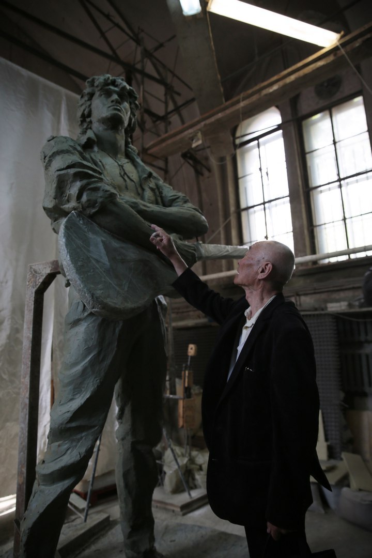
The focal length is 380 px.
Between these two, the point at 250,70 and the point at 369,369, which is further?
the point at 250,70

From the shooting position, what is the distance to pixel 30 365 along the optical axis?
1899 millimetres

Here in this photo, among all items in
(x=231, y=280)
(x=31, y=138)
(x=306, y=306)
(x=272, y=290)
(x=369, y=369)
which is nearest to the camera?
(x=272, y=290)

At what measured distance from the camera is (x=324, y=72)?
3346 mm

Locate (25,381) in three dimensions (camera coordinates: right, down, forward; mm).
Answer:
(-796, 507, 1891)

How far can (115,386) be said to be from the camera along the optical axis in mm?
1946

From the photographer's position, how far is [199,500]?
304 cm

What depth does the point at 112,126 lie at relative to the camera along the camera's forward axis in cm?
194

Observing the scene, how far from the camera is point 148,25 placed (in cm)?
611

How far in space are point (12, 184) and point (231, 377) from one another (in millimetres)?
2837

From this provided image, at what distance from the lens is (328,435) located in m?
3.76

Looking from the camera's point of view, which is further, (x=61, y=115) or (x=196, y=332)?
(x=196, y=332)

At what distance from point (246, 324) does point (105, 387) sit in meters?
0.66

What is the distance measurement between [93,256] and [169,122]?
565 cm

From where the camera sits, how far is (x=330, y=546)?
2.33m

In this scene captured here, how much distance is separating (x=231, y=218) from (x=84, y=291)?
5.44 meters

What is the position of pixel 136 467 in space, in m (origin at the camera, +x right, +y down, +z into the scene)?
(-0.24, 0.91, 1.85)

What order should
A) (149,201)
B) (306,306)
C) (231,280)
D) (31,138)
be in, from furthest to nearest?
(231,280), (306,306), (31,138), (149,201)

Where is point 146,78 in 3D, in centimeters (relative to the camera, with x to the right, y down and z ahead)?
(-66, -336, 639)

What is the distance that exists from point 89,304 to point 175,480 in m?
2.41

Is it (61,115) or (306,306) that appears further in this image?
(306,306)

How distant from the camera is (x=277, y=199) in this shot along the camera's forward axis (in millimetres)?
6211

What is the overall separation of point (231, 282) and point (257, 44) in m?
4.04
